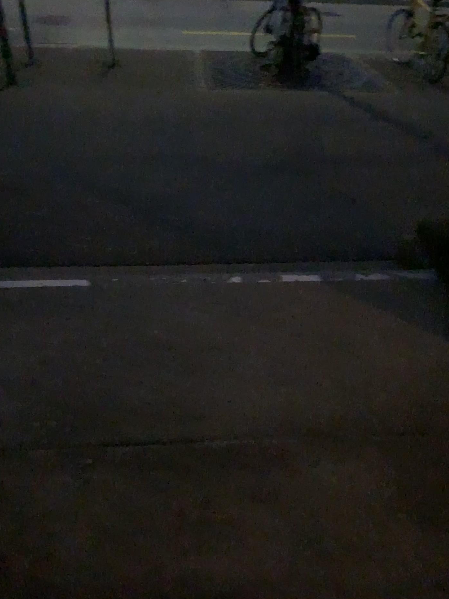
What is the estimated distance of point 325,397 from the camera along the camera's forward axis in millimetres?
1811

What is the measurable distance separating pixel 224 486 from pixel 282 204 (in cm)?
224

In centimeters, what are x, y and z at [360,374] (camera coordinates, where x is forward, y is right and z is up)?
(190, 50, -28)

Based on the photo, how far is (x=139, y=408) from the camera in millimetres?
1745

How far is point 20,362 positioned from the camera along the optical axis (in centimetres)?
190

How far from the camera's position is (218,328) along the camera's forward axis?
2.09 meters

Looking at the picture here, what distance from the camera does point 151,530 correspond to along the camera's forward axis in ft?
4.61

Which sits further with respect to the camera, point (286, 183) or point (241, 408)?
point (286, 183)

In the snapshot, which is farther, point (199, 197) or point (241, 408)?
point (199, 197)

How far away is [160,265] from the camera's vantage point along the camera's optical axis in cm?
264

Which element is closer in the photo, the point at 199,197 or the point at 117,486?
the point at 117,486

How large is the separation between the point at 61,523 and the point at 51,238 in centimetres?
188

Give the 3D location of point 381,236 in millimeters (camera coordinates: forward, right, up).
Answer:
(3089, 945, 379)

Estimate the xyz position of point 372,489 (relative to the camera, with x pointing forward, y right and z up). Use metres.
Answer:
(1.52, 0.43, -0.56)

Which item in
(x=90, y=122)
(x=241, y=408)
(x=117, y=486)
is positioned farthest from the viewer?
(x=90, y=122)

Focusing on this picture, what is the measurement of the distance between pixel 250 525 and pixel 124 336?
2.99 feet

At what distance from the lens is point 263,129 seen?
4.64 m

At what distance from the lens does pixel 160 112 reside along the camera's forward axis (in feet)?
16.2

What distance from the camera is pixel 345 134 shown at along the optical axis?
181 inches

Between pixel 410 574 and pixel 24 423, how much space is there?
1214 millimetres

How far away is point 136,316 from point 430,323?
48.4 inches

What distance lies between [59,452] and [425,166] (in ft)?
11.6

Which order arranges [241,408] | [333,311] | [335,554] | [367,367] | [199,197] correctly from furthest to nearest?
[199,197] > [333,311] > [367,367] > [241,408] > [335,554]
